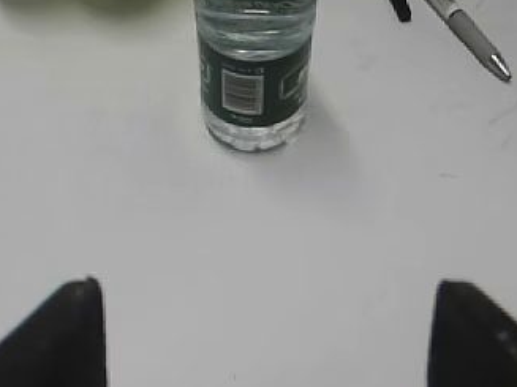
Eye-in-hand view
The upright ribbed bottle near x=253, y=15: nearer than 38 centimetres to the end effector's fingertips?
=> yes
